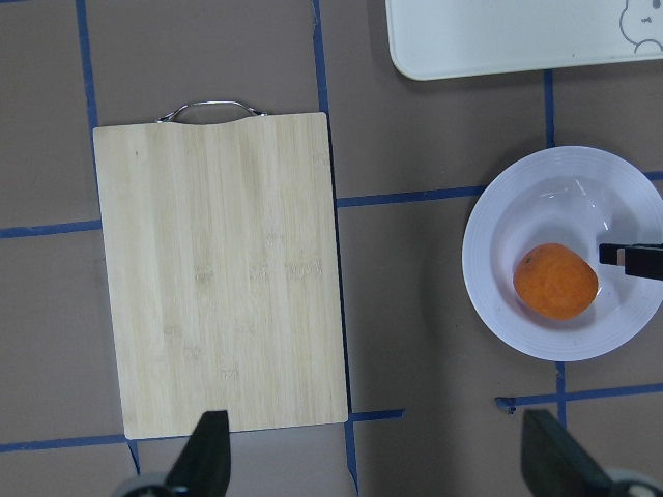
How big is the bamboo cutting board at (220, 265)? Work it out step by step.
Physical size ≈ 32.8 cm
Opposite edges: (209, 126), (234, 430)
Apparent size = √((234 − 209)² + (430 − 126)²) = 305 px
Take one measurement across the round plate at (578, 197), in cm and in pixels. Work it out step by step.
Physical size ≈ 22.3 cm
Opposite edges: (562, 147), (562, 360)
Apparent size = 360 − 147 = 213 px
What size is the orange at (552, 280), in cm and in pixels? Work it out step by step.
Physical size ≈ 7.7 cm
Opposite edges: (526, 254), (583, 311)
Apparent size = √((583 − 526)² + (311 − 254)²) = 81 px
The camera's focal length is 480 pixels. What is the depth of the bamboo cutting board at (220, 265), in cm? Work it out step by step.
Distance from the camera = focal length × physical size / apparent size = 480 × 32.8 / 305 = 51.6 cm
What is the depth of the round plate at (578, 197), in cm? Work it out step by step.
Distance from the camera = focal length × physical size / apparent size = 480 × 22.3 / 213 = 50.3 cm
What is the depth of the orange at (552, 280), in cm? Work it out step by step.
Distance from the camera = focal length × physical size / apparent size = 480 × 7.7 / 81 = 45.6 cm
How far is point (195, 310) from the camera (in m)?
0.51
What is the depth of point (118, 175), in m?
0.50
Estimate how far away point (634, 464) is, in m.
0.55
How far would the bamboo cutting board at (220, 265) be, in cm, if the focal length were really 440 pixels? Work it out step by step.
Distance from the camera = focal length × physical size / apparent size = 440 × 32.8 / 305 = 47.3 cm
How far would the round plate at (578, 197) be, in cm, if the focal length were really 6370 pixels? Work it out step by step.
Distance from the camera = focal length × physical size / apparent size = 6370 × 22.3 / 213 = 666.9 cm
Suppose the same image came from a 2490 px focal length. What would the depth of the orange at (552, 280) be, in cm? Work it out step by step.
Distance from the camera = focal length × physical size / apparent size = 2490 × 7.7 / 81 = 236.7 cm
